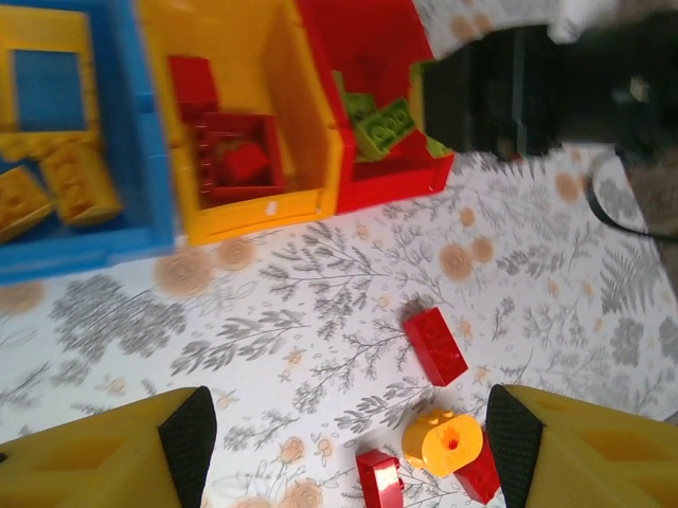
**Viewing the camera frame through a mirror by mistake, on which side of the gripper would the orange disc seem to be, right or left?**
left

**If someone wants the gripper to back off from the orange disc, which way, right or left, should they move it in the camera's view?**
left

